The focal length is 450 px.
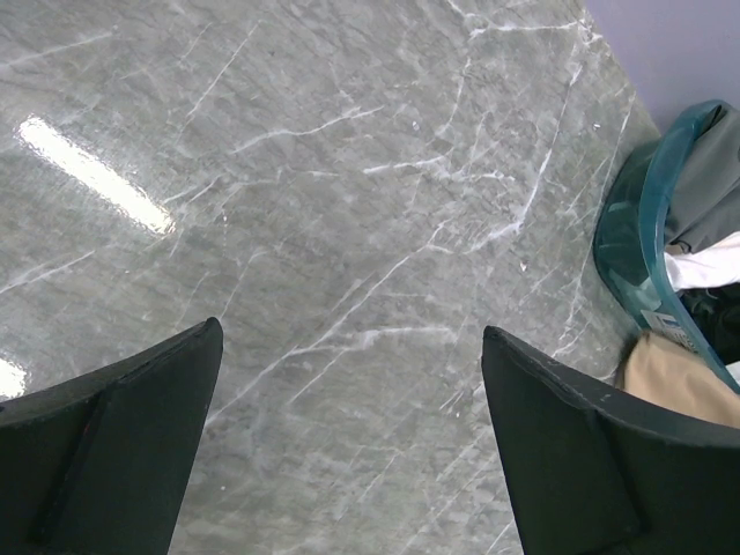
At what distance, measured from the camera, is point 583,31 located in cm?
49.1

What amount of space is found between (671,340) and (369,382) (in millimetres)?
383

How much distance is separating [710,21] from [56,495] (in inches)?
24.32

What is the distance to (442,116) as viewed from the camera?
394mm

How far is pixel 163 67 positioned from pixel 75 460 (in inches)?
10.77

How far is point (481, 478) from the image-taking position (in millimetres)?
426

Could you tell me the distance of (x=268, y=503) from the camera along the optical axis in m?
0.322

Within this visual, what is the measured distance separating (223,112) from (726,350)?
629mm

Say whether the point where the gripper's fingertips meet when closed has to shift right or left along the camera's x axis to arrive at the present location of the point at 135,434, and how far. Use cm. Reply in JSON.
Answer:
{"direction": "left", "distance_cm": 4.4}

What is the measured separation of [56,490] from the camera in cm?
7.2

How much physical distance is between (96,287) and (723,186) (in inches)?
21.02

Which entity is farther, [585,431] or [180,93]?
[180,93]

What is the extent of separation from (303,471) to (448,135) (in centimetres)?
30.0

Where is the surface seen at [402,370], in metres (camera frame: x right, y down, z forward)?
(0.029, 0.075, 0.378)

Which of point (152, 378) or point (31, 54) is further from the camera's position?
point (31, 54)

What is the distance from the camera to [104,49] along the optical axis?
0.870ft

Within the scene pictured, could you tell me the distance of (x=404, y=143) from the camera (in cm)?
37.4

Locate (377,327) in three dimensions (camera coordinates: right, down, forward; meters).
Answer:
(0.007, 0.038, 0.364)

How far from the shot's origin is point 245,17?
30.6cm

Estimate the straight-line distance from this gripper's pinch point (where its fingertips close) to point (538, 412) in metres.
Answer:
0.067

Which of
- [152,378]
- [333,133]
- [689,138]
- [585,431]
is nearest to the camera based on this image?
[585,431]

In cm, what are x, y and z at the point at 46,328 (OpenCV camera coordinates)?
(-18.2, 2.7, 25.4)

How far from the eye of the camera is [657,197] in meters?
0.427

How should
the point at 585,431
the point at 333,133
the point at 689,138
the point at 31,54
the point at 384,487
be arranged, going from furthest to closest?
the point at 689,138
the point at 384,487
the point at 333,133
the point at 31,54
the point at 585,431

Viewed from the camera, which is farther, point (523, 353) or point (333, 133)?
point (333, 133)

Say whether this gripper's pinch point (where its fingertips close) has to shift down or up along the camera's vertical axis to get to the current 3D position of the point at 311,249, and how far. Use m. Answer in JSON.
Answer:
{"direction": "up", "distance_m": 0.041}

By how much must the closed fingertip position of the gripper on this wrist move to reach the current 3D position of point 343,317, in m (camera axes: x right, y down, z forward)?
(-0.013, 0.011, 0.200)
